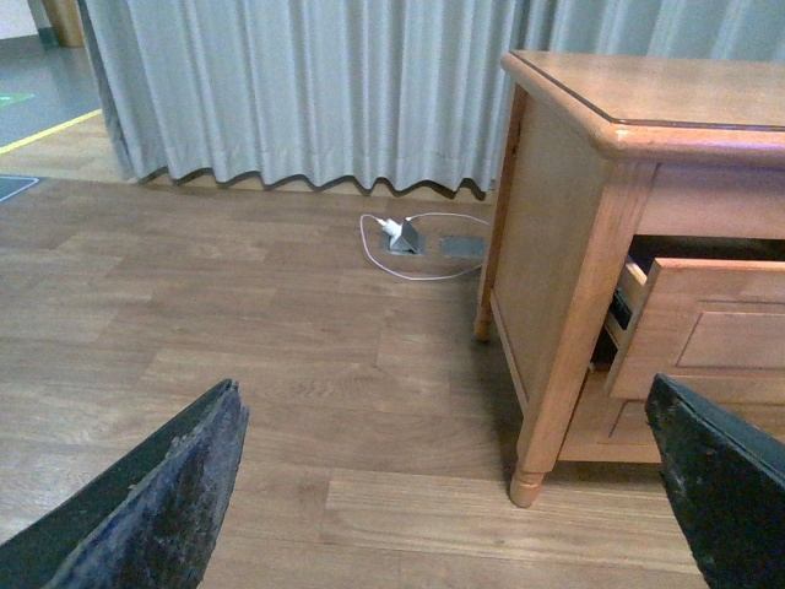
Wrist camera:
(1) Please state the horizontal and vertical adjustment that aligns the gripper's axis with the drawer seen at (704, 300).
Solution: Right 27.3 centimetres / down 15.1 centimetres
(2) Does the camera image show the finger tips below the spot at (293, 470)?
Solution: No
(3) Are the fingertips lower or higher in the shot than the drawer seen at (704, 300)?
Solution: Lower
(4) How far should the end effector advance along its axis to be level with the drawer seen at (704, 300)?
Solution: About 30.2 centimetres
